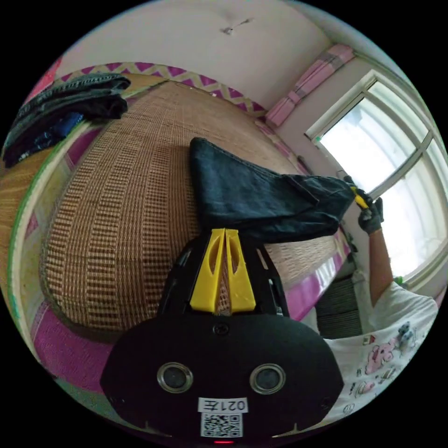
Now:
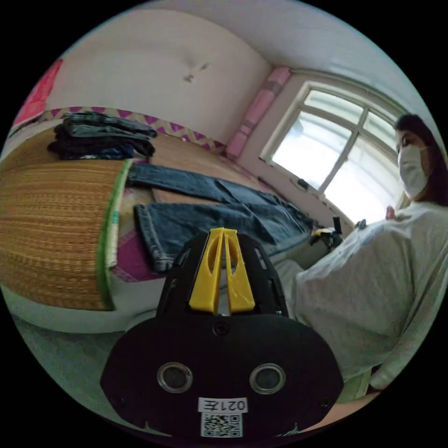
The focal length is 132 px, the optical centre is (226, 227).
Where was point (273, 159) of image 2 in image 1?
[321, 141]
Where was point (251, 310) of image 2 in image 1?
on the gripper
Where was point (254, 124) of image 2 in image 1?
[305, 94]
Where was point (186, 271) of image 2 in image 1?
on the gripper
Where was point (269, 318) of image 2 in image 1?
on the gripper
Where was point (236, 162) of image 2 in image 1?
[275, 132]
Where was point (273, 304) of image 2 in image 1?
on the gripper
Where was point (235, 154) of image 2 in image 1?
[276, 122]
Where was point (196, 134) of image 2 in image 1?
[232, 91]
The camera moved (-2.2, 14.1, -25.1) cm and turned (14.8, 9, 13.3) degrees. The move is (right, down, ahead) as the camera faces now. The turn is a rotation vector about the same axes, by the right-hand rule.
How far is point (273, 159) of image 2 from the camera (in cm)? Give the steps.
Match in image 1: (321, 141)
Lens distortion: too large to triangulate
Depth by eye ~ 166.2 cm
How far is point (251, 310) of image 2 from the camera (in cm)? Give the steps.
Match in image 1: it moves with the camera, so can't triangulate
Depth by eye ~ 6.0 cm
